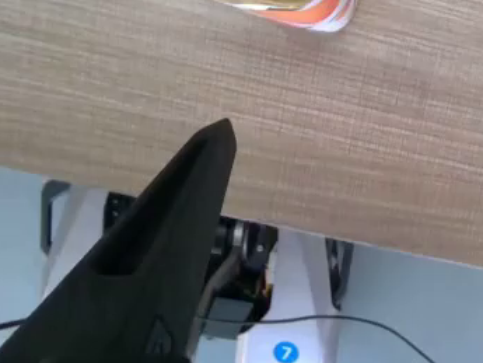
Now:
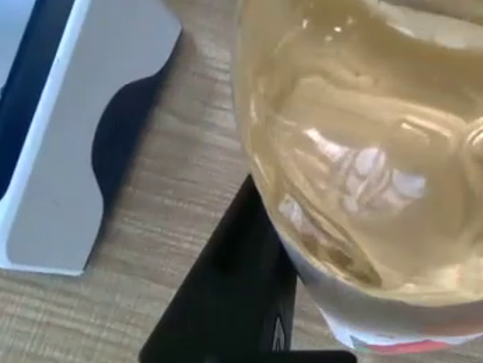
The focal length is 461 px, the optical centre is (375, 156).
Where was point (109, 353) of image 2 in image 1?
[105, 21]
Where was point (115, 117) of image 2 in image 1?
out of view
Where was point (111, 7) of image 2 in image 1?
out of view
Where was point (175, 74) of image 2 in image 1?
out of view
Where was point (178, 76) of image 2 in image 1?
out of view
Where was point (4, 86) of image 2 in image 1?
out of view
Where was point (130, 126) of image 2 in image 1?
out of view
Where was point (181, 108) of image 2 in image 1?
out of view
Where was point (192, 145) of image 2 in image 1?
out of view
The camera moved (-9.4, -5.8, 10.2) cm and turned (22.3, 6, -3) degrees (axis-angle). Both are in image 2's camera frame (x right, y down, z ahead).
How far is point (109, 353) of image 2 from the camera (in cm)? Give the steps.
In image 1: (105, 21)
Lens distortion: small
Without the rotation = (105, 21) rotated by (-22.3, -6, 3) degrees = (52, 186)
Shift in y = 186 - 353 = -167 px
Pixels from centre = 186 - 156 = 30 px
Depth = (focal length * move down - pixels from centre * move ahead) / shift = (461 * (-5.8) - 30 * 10.2) / (-167) = (-2673.8 - 306) / (-167) = -2979.8 / (-167) = 17.8 cm
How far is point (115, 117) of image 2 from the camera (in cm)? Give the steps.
In image 1: out of view, so can't triangulate
Estimated depth ≈ 16.9 cm
